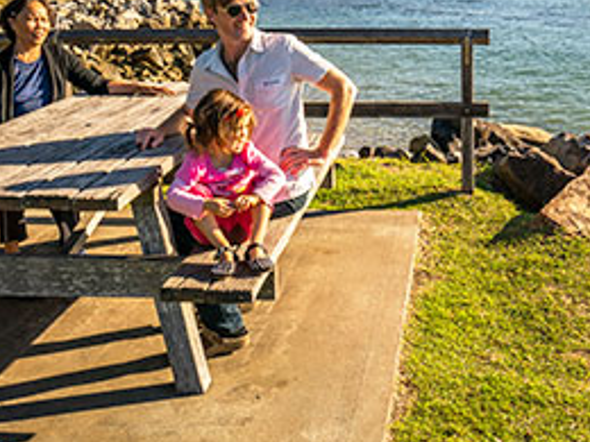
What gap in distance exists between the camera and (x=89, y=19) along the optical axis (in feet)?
82.6

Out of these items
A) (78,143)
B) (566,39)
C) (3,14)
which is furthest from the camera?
(566,39)

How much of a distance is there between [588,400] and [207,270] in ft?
5.72

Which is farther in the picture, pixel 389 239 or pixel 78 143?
pixel 389 239

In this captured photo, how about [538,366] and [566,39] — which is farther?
[566,39]

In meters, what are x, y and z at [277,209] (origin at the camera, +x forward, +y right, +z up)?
(3.70, -0.06, 0.06)

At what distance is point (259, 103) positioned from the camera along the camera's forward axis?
384 cm

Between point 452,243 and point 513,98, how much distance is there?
35.4ft

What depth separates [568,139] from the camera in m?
7.00

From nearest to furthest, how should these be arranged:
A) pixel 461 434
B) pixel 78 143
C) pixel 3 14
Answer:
pixel 461 434, pixel 78 143, pixel 3 14

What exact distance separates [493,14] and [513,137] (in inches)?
1109

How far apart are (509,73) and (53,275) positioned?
54.4ft

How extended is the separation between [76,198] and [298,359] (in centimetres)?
129

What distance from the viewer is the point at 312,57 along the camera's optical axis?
3.84m

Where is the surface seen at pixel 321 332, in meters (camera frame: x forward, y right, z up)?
(4.09, 0.15, -0.53)

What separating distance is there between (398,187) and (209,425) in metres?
3.35

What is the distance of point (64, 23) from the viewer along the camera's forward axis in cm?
2479

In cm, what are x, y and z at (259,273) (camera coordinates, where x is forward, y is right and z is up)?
(318, -11, -19)

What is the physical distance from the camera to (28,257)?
3570 millimetres

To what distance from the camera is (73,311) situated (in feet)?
15.1

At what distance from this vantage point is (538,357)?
154 inches

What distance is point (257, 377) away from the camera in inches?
147

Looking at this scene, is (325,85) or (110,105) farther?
(110,105)
